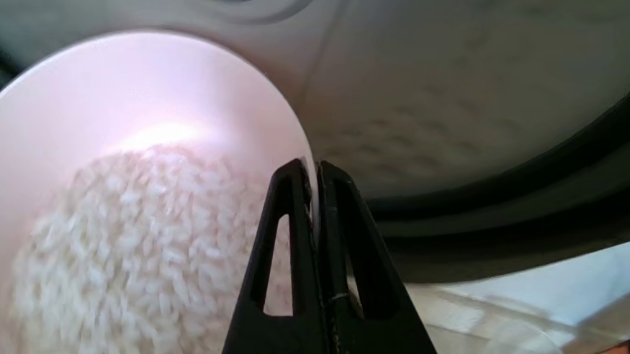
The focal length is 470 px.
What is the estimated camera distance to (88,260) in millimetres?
172

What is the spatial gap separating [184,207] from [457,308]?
1.106 feet

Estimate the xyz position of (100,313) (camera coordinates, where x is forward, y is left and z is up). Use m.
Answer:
(0.164, 0.081, -0.051)

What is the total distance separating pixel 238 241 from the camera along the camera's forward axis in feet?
0.557

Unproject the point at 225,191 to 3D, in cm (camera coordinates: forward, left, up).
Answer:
(17.5, 3.5, -0.6)

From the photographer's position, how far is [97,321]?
0.163 m

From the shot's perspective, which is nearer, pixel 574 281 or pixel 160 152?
pixel 160 152

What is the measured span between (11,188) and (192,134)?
0.076 meters

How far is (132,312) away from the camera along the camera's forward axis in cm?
16.4

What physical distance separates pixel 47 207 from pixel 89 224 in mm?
23

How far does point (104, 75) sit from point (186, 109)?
0.110 ft

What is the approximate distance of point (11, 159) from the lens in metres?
0.172

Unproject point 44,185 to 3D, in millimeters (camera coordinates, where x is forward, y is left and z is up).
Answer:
(181, 113, -3)

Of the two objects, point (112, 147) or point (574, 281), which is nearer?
point (112, 147)

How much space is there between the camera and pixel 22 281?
6.61 inches

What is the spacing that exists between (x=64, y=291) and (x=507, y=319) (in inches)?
16.06

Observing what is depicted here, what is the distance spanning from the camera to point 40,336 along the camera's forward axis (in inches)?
6.25

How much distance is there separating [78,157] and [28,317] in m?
0.066

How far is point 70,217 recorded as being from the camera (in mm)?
179

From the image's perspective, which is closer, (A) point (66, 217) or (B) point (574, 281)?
(A) point (66, 217)

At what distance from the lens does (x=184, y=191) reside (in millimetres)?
179
